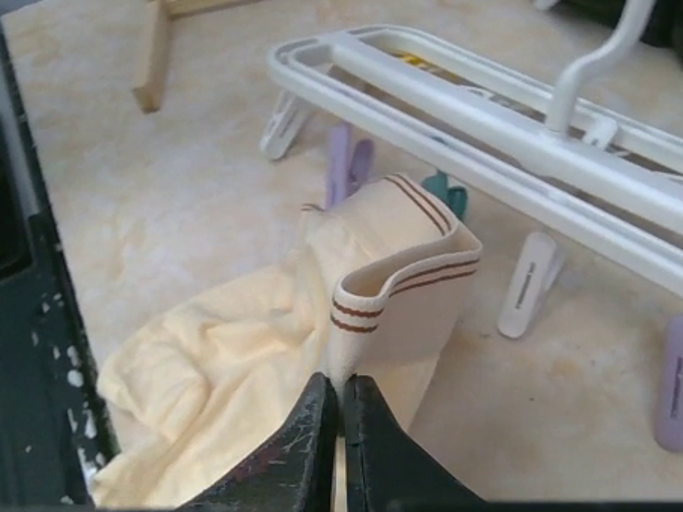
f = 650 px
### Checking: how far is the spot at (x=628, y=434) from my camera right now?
It's 280 mm away.

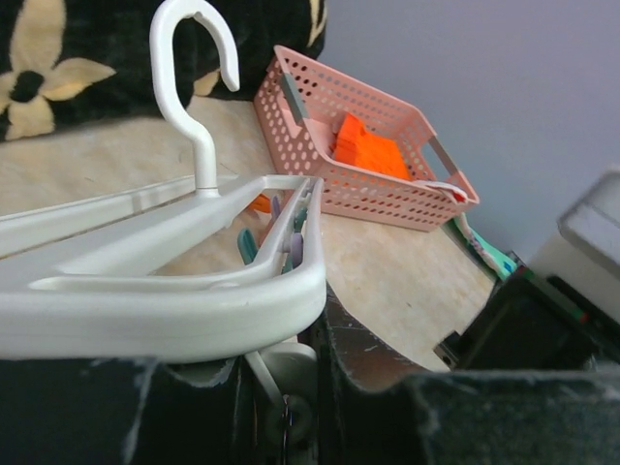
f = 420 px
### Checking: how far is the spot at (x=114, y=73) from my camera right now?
It's 352 mm away.

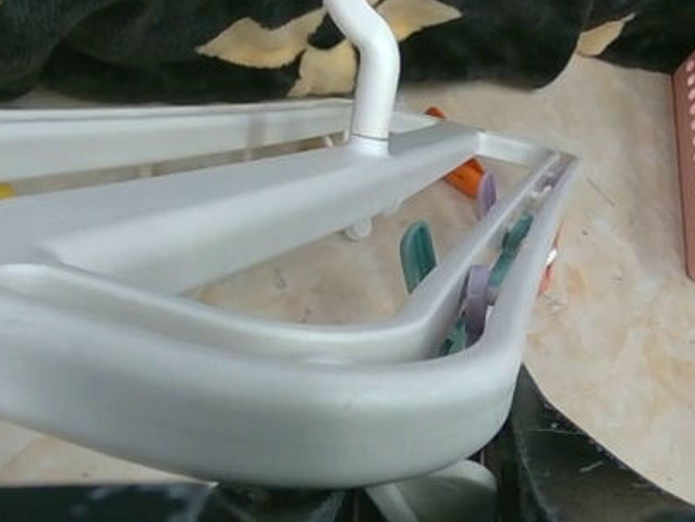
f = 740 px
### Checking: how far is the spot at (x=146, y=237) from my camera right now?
It's 124 mm away.

